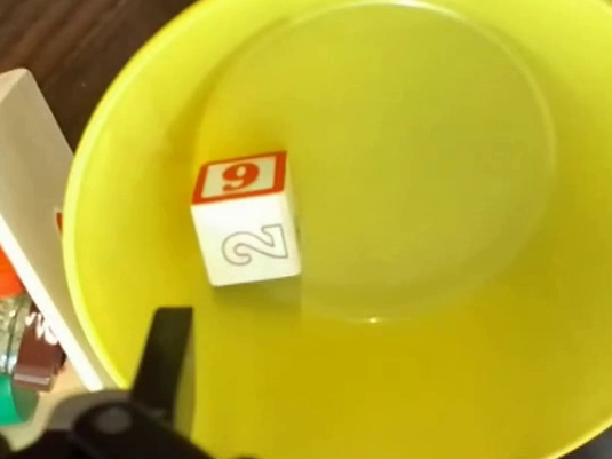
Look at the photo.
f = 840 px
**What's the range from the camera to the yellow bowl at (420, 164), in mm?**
280 millimeters.

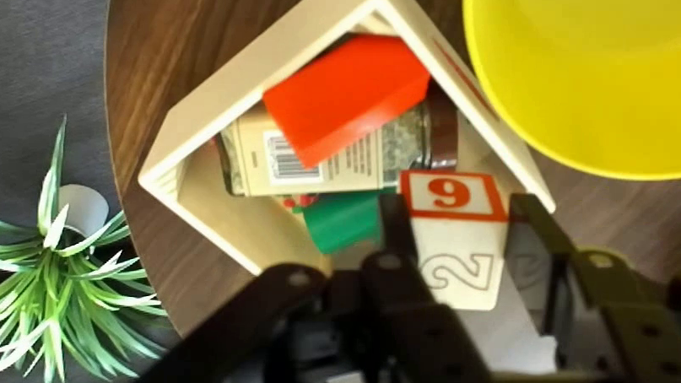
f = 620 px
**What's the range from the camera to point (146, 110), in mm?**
316 millimeters.

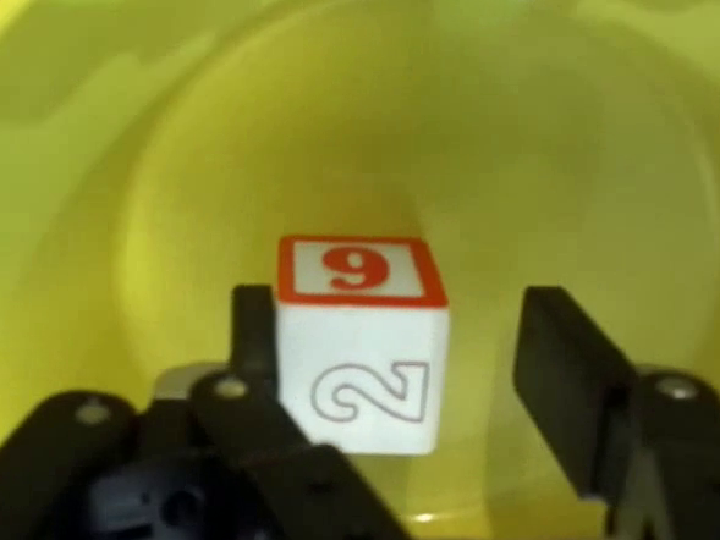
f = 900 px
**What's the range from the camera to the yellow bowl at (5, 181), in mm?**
124 millimeters.

